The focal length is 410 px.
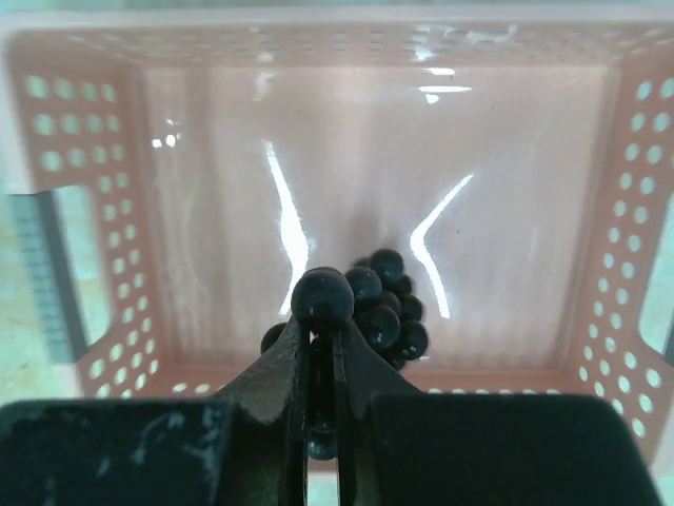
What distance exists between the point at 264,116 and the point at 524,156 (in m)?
0.149

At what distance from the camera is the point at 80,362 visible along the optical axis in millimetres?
198

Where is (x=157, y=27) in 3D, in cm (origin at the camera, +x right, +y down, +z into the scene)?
(-6.6, -8.4, 14.9)

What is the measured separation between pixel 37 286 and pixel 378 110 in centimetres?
18.7

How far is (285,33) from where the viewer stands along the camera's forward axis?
0.521 ft

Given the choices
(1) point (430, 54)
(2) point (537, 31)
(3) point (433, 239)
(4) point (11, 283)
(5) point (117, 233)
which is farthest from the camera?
(4) point (11, 283)

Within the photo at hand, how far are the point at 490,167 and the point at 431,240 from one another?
0.177 feet

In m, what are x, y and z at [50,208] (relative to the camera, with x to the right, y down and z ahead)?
(-0.123, -0.021, 0.175)

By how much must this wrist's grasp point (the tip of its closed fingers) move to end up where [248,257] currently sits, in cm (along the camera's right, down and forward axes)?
(-5.2, -1.9, 11.0)

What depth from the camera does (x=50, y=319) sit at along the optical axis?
184 mm

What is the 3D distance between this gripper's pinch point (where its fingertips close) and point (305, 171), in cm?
11.6

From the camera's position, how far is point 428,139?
9.14 inches

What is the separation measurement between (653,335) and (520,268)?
9.5cm

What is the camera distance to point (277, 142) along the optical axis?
0.774 ft

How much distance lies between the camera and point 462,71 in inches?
8.67

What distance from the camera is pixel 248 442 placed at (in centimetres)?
3.3

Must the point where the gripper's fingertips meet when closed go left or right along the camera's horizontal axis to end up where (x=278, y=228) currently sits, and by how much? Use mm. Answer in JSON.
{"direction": "left", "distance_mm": 32}

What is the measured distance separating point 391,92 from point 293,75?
0.178 feet

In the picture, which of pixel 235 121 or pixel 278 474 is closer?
pixel 278 474

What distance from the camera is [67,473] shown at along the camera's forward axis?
30 mm

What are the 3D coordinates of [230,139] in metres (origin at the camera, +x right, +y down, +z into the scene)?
(-0.061, -0.067, 0.236)

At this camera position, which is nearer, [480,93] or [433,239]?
[480,93]

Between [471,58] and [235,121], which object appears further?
[235,121]

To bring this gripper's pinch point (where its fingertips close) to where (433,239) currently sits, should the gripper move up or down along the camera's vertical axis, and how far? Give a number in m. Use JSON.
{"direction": "up", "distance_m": 0.030}

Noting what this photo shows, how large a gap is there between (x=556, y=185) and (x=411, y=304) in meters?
0.117

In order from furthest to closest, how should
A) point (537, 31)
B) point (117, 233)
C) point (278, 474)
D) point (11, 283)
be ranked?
point (11, 283) → point (117, 233) → point (537, 31) → point (278, 474)

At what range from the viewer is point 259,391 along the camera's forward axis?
0.074 metres
